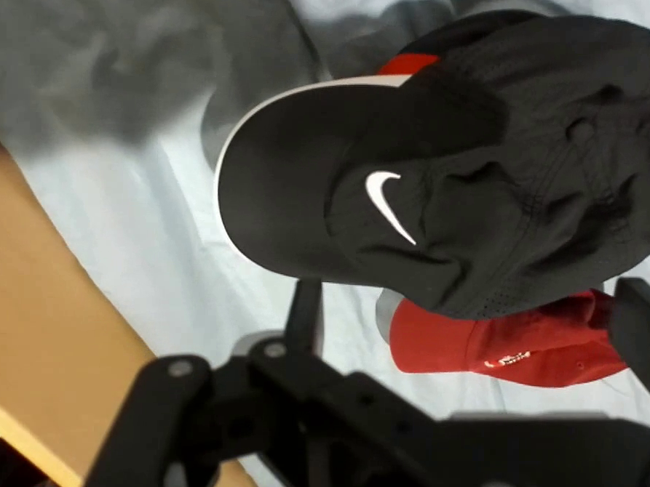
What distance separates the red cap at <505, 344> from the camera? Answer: approximately 427 millimeters
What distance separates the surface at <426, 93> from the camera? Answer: approximately 288 millimeters
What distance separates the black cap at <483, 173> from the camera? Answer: approximately 295 millimeters
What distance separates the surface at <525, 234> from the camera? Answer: approximately 282 millimeters
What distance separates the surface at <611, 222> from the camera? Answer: approximately 292 millimeters
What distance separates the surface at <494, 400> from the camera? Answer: approximately 617 millimeters
